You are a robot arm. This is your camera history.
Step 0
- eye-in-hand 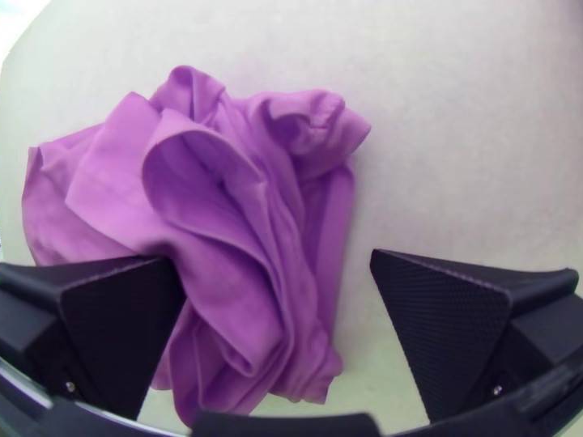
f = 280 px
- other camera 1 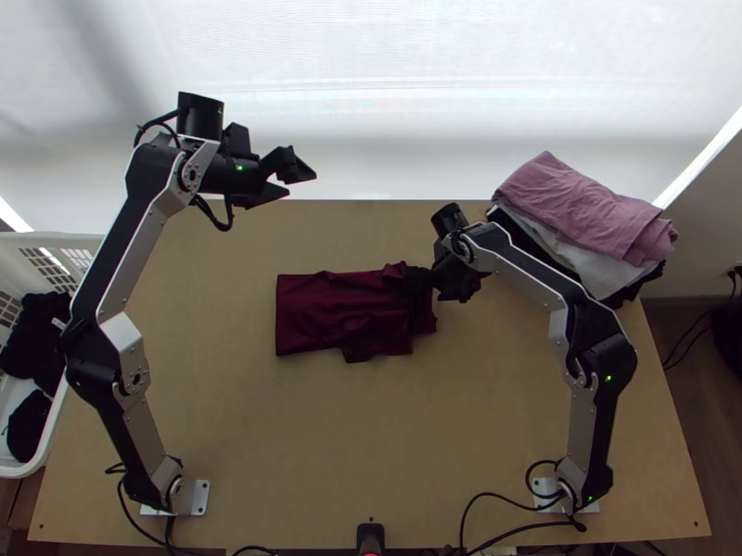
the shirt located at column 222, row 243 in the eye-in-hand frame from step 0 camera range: 3.6 inches
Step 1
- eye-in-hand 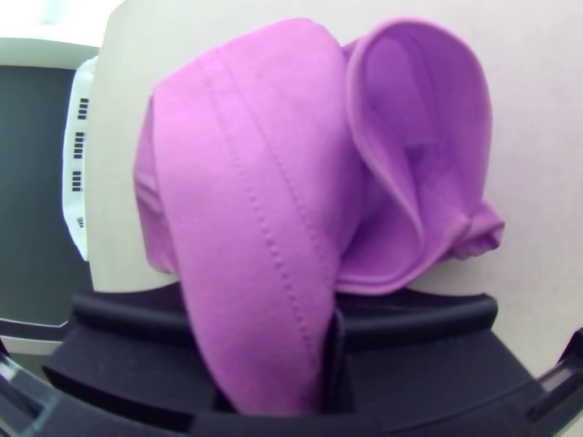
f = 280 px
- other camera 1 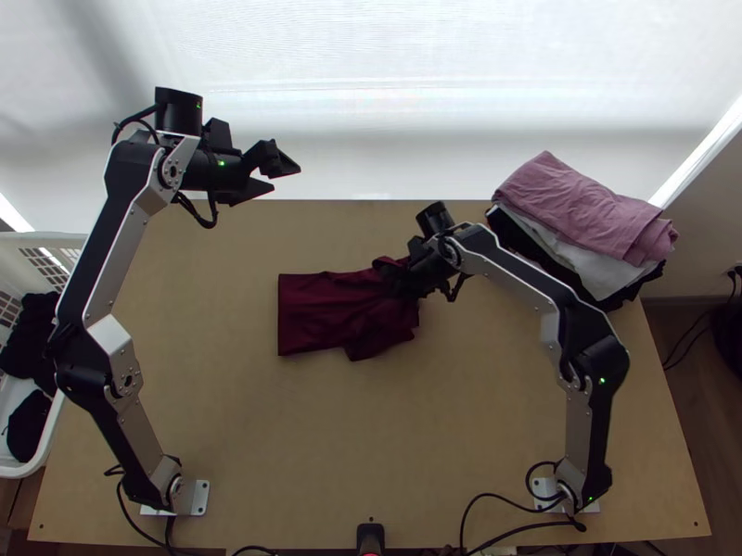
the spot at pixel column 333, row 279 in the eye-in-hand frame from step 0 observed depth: 5.0 inches
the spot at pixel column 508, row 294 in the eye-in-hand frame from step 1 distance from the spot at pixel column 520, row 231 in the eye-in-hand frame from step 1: 1.3 inches
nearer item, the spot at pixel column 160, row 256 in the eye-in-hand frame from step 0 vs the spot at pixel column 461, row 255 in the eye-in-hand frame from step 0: the spot at pixel column 160, row 256 in the eye-in-hand frame from step 0
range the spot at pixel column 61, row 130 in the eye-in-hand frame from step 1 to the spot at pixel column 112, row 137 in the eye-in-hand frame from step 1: 37.9 inches
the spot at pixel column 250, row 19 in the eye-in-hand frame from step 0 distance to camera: 4.6 inches
